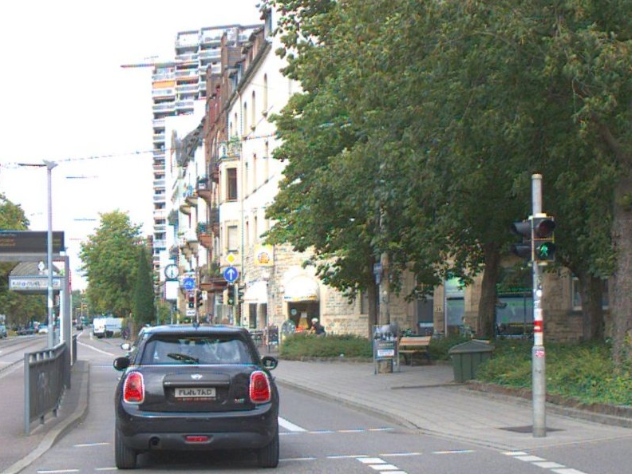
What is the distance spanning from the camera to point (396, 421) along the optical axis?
2104cm

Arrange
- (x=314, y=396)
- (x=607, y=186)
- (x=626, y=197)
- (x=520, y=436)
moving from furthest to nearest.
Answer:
(x=314, y=396), (x=607, y=186), (x=626, y=197), (x=520, y=436)

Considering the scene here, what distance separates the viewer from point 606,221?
74.9 feet

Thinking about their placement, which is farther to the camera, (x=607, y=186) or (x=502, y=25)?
(x=607, y=186)

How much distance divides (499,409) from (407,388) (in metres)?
6.11

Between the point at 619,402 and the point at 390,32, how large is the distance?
6.06m

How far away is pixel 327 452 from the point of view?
14.5 meters

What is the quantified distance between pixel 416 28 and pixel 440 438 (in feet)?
25.5

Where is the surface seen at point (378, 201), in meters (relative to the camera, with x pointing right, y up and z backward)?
(1.39, 0.76, -29.27)

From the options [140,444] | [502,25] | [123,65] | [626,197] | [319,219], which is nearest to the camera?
[140,444]

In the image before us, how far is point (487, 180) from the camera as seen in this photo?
25.7 m

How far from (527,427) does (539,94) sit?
544cm

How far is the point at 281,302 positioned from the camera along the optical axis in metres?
66.2

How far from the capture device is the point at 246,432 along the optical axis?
12.4 m

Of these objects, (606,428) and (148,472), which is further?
(606,428)

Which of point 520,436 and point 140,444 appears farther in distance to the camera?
point 520,436

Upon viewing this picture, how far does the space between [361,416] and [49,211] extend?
6366 millimetres

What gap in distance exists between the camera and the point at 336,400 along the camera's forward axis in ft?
86.2

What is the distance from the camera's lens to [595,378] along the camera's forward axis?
20.6 metres

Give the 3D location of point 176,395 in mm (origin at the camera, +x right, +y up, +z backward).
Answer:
(-1355, -1464, -12417)

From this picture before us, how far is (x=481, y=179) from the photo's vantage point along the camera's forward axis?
2537 cm

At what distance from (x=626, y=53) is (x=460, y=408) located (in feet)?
19.9

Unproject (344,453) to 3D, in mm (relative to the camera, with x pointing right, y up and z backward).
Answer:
(324, -2326, -14479)
